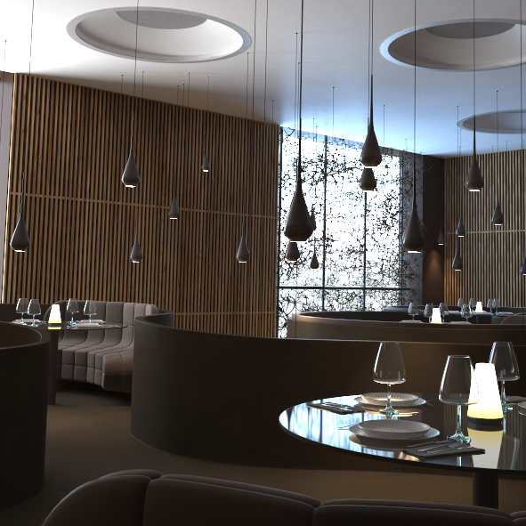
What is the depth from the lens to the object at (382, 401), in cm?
362.9
